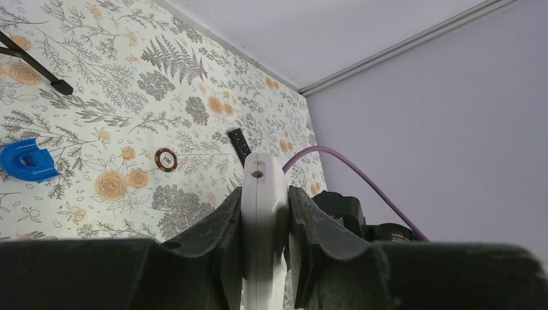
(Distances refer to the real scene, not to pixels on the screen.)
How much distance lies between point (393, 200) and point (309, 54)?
0.526m

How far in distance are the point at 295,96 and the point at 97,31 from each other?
0.660m

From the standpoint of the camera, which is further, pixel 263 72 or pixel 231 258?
pixel 263 72

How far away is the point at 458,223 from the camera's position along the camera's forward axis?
2.522ft

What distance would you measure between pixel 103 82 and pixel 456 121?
871mm

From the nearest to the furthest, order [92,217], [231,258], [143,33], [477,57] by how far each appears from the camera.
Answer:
[231,258], [92,217], [143,33], [477,57]

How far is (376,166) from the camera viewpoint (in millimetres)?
912

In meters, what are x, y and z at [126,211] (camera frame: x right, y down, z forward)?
(-0.199, 0.072, 0.369)

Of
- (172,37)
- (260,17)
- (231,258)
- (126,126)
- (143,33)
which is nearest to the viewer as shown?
(231,258)

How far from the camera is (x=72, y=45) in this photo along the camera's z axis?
14.77 inches

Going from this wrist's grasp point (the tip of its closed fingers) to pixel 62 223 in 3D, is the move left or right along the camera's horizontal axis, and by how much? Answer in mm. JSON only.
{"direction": "left", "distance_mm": 236}

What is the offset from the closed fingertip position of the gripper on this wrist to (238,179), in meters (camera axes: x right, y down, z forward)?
(-0.074, 0.027, 0.435)

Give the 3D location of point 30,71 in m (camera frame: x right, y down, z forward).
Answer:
(-0.290, -0.102, 0.325)

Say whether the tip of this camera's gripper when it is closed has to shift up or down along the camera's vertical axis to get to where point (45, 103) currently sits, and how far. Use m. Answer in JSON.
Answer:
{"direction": "up", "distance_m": 0.083}

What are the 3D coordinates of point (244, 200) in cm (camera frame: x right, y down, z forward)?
(-1.2, 1.7, 11.0)

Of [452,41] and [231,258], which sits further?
[452,41]

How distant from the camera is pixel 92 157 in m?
0.353

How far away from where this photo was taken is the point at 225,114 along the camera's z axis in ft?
2.017

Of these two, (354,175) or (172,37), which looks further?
(354,175)

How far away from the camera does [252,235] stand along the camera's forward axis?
0.354ft

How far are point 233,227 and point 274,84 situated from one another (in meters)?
0.813

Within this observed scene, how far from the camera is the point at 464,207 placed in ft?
2.510

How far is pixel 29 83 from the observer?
0.320 metres

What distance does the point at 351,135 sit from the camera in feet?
3.184

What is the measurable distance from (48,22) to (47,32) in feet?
0.052

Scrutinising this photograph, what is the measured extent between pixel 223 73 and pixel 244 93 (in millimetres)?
76

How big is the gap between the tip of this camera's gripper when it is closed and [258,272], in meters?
0.046
